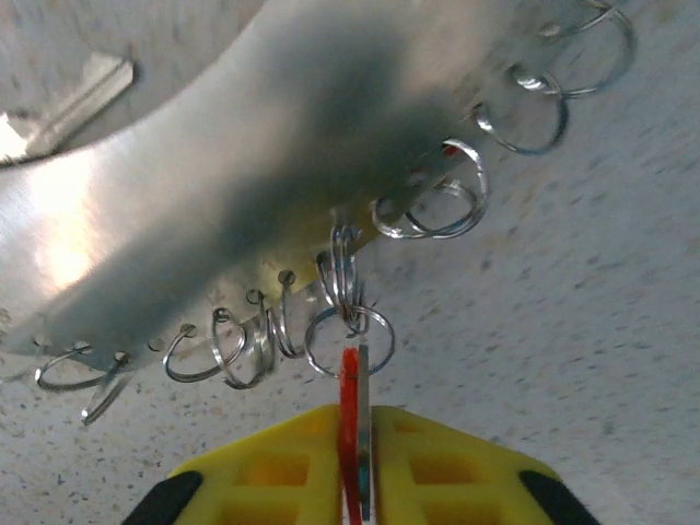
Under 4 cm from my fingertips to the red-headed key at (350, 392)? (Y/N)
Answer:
Y
